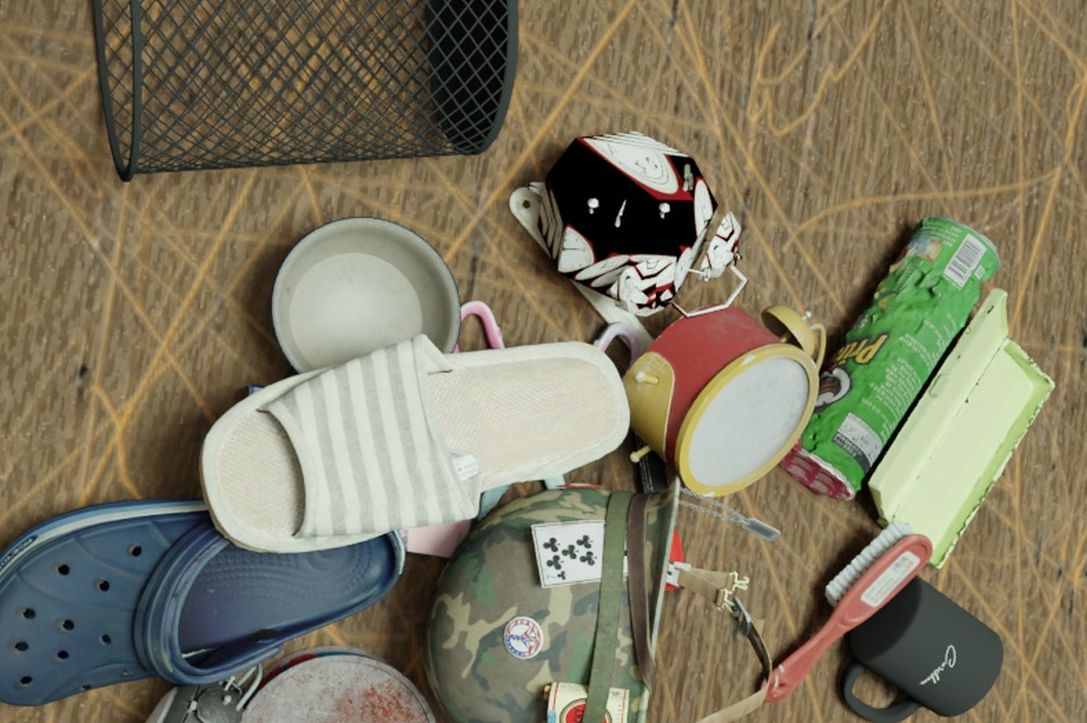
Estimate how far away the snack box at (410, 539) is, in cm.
81.6
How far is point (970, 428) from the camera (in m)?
0.955
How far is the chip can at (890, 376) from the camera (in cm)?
94.4
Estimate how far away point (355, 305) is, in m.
0.775
